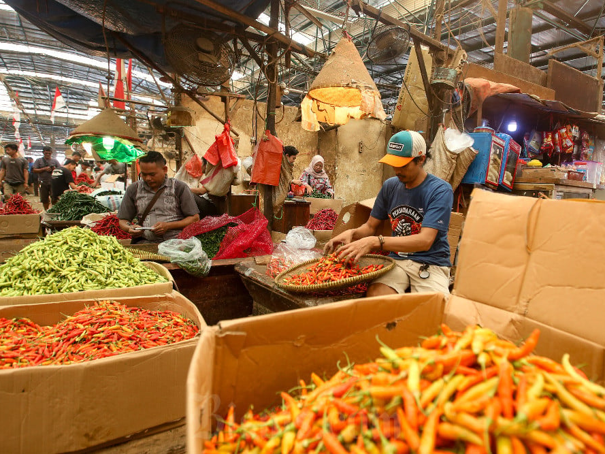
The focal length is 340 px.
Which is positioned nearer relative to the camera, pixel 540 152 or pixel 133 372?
pixel 133 372

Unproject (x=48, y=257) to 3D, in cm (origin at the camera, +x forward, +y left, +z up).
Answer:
(278, 213, -26)

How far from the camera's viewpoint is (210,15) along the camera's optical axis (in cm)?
449

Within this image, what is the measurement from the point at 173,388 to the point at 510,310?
6.35 feet

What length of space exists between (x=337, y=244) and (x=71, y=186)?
981 centimetres

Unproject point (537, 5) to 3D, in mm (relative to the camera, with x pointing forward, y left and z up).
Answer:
(7674, -5234, 4953)

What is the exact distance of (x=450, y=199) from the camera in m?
2.77

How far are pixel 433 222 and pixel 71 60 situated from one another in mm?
17062

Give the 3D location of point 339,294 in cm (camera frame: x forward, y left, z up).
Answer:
(280, -31, -56)

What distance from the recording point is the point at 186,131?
1066 centimetres

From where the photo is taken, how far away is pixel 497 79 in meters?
7.02

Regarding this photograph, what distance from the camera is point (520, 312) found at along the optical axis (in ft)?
4.53

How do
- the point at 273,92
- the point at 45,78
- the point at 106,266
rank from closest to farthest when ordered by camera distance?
the point at 106,266
the point at 273,92
the point at 45,78

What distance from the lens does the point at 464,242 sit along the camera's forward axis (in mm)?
1637

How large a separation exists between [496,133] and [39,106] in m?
34.2

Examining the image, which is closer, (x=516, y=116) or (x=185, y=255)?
(x=185, y=255)

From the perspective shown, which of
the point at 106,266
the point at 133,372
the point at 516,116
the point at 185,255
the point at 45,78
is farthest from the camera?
the point at 45,78

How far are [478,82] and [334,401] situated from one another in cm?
674

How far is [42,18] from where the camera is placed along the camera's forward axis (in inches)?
172

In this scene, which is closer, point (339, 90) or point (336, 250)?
point (336, 250)

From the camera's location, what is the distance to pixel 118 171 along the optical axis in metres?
14.7

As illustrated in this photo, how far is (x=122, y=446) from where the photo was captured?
1.99m

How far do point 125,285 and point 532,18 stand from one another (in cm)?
1093
